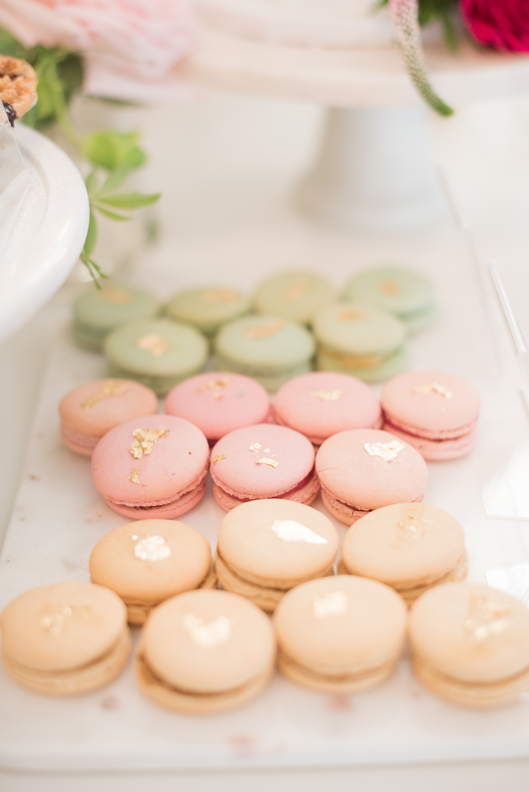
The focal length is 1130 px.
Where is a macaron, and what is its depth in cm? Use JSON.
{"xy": [206, 652], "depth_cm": 37.2}
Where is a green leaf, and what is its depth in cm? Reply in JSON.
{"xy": [130, 199], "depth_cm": 47.5}
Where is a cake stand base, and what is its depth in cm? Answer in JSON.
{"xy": [374, 170], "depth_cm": 62.5}
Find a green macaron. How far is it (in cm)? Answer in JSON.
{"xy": [156, 353], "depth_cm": 51.3}
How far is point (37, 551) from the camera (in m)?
0.433
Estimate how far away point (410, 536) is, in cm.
40.5
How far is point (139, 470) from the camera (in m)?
0.437
